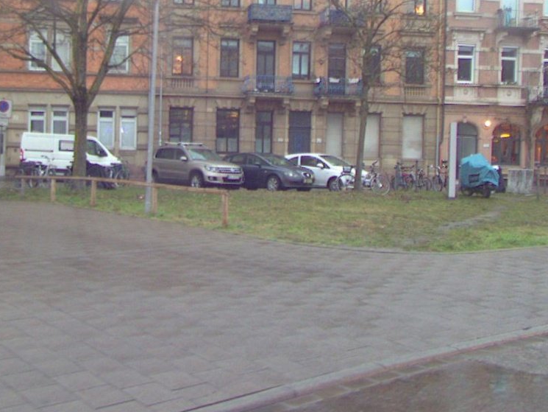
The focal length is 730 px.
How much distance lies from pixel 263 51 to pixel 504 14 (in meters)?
13.4

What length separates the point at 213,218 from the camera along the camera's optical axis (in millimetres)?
14828

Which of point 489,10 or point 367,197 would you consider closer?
point 367,197

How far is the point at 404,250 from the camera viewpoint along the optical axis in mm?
11345

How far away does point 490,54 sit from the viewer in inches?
1649

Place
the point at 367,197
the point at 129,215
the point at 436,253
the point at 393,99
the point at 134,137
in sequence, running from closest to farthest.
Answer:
the point at 436,253 < the point at 129,215 < the point at 367,197 < the point at 134,137 < the point at 393,99

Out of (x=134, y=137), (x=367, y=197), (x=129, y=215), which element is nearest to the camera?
(x=129, y=215)

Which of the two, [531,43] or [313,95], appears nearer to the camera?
[313,95]

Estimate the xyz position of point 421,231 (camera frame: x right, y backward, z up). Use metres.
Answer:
(2.81, -14.86, -0.44)

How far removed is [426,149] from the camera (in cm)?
4148

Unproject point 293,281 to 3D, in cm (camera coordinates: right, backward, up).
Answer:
(20, -849, -82)

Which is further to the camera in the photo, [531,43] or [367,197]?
[531,43]

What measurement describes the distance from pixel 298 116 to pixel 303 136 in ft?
11.4

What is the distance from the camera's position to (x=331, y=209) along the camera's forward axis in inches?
728

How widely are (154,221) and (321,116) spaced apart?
2658cm

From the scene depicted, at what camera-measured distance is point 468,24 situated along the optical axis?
41.2 m

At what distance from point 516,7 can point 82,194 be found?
29073 millimetres

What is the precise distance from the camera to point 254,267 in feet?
30.0

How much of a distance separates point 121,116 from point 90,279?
3004cm

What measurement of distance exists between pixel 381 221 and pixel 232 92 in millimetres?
23020

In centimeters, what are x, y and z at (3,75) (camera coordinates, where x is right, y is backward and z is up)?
(-1357, -3493, 628)

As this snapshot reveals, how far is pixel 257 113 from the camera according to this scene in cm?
4368

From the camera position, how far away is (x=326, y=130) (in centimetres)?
3965
